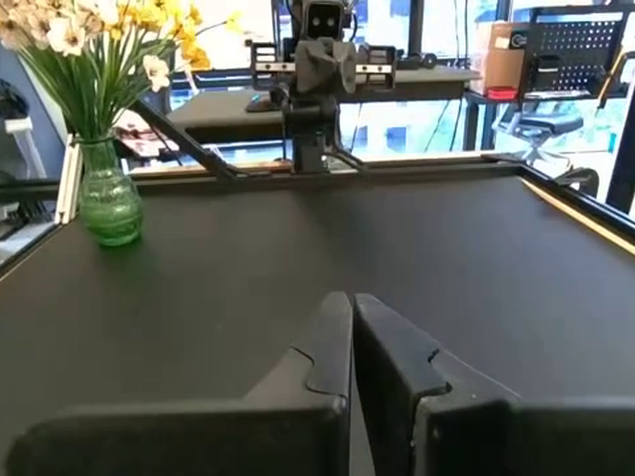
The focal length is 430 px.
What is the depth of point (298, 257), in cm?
50.3
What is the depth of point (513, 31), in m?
2.200
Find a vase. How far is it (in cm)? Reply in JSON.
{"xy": [109, 198], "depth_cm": 52.4}
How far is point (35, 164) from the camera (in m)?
2.171
